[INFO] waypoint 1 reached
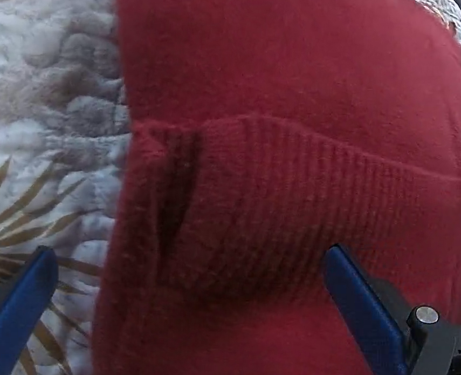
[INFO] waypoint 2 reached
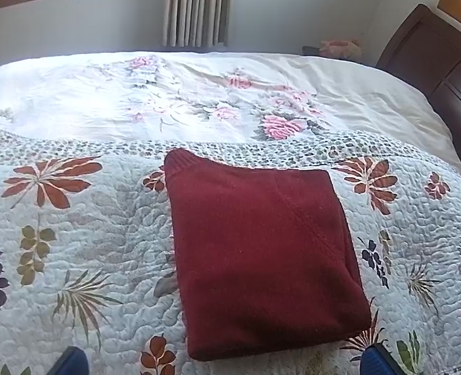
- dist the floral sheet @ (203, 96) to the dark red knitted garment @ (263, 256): 35.2in.
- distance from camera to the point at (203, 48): 75.4in.
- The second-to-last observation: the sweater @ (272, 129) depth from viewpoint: 4.8in.
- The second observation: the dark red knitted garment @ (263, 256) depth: 15.6in.
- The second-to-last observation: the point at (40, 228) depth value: 4.5in.
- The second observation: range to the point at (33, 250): 16.9in.
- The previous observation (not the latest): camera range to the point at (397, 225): 5.9in.
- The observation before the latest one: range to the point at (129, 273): 4.5in.
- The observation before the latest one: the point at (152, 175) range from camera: 4.4in.
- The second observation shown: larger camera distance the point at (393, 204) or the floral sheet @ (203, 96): The floral sheet @ (203, 96).
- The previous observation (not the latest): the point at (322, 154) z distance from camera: 5.1in.
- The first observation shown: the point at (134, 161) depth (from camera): 4.5in.
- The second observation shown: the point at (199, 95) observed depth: 46.4in.
